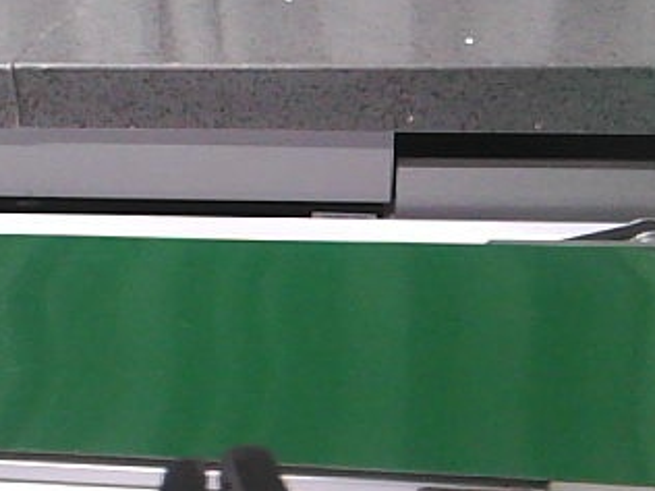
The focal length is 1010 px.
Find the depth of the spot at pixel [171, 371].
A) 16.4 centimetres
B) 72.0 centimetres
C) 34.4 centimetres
C

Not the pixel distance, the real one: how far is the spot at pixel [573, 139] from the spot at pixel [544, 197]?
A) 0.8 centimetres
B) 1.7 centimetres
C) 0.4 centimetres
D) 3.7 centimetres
D

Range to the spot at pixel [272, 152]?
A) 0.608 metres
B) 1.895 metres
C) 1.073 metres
A

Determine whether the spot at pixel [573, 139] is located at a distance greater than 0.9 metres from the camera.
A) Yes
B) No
B

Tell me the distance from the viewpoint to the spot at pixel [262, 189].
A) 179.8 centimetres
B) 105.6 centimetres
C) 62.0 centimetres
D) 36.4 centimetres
C

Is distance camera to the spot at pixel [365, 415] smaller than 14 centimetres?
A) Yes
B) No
B

